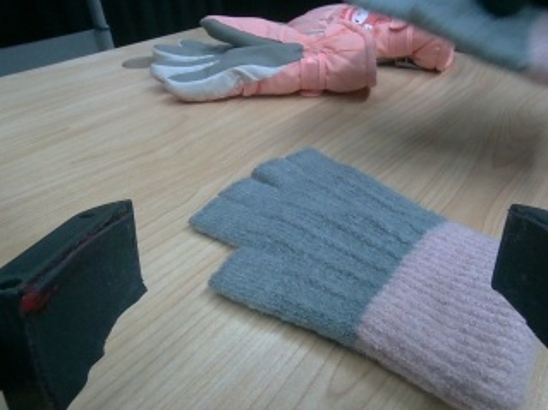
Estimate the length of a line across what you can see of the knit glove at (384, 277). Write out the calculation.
Real span ≈ 15.5 cm
Edges: (216, 197), (535, 350)
Apparent span = sqrt((535 - 216)^2 + (350 - 197)^2) = 354 px
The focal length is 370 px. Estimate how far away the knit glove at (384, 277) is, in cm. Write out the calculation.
Distance from the camera = focal length * real span / apparent span = 370 * 15.5 / 354 = 16.2 cm
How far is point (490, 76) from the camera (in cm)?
37.8
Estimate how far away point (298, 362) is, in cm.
13.6
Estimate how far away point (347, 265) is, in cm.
16.0
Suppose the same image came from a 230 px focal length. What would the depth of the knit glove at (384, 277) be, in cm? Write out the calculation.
Distance from the camera = focal length * real span / apparent span = 230 * 15.5 / 354 = 10.1 cm
